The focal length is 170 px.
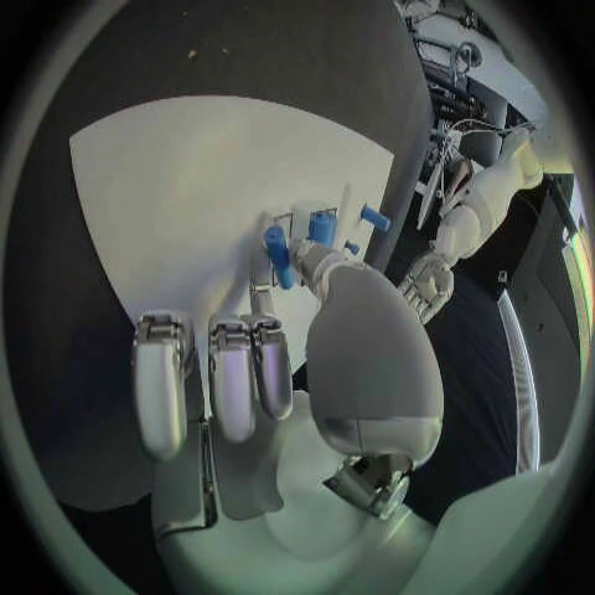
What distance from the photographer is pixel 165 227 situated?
7.9 cm

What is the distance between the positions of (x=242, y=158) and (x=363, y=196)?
201mm

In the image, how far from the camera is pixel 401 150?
0.259m

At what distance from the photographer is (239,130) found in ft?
0.271

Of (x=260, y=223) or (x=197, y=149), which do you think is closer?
(x=197, y=149)

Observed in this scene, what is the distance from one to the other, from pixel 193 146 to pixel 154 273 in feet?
0.216

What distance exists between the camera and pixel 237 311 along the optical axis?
155 mm

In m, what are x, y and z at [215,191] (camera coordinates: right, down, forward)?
(-0.050, -0.054, 0.092)

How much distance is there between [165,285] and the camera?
3.66 inches

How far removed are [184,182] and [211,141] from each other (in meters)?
0.025

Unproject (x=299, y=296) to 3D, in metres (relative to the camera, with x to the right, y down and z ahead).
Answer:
(0.008, 0.000, 0.228)

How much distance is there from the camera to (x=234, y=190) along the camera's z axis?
0.101m

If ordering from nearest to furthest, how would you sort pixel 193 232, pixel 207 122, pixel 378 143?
1. pixel 207 122
2. pixel 193 232
3. pixel 378 143

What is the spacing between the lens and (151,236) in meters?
0.074

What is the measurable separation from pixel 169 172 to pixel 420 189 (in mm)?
1657

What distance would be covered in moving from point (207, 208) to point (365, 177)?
0.216m

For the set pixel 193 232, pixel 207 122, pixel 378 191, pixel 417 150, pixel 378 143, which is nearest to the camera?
pixel 207 122

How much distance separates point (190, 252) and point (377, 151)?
0.887 feet

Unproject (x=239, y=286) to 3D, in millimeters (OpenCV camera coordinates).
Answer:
(-47, -7, 144)

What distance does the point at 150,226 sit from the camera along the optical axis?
2.82 inches

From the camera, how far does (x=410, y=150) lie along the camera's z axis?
0.300 m

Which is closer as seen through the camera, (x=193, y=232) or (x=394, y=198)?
(x=193, y=232)

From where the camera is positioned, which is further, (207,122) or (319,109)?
(319,109)
